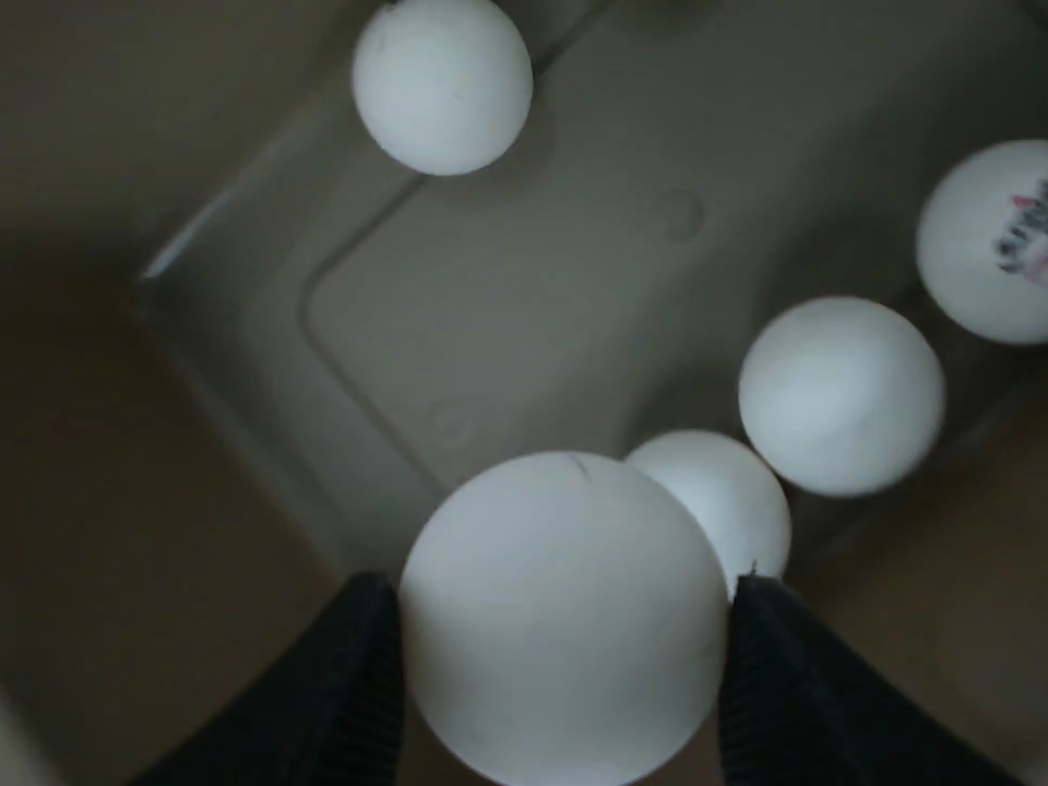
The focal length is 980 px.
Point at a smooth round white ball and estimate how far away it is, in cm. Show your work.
Location: (1032, 219)
Edge pixels: (1029, 141), (1029, 344)
Size in the image = 344 - 141 = 203 px
Physical size ≈ 4.1 cm
Depth = focal length × physical size / size in the image = 980 × 4.1 / 203 = 19.8 cm
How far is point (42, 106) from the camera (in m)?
0.195
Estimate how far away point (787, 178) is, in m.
0.233
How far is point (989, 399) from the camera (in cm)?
22.2
